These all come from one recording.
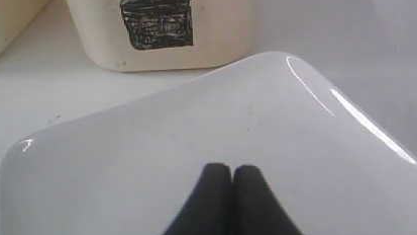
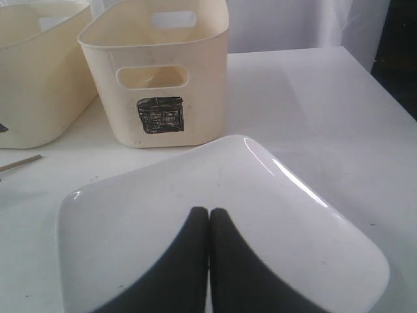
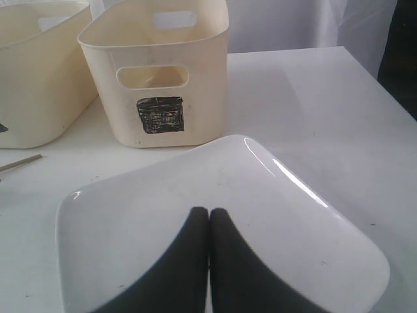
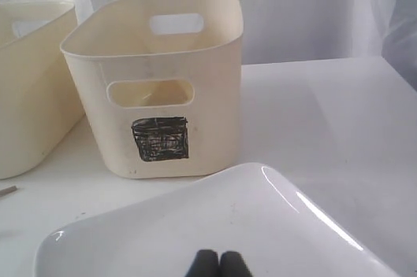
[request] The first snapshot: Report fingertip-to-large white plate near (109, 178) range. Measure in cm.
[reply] 22.9 cm
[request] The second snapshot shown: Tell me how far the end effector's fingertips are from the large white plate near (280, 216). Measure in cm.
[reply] 21.8 cm
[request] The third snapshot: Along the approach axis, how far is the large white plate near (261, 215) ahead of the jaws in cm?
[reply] 17.4 cm
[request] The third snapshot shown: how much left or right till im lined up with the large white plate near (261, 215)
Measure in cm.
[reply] right by 5.6 cm
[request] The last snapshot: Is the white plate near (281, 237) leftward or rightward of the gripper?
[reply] right
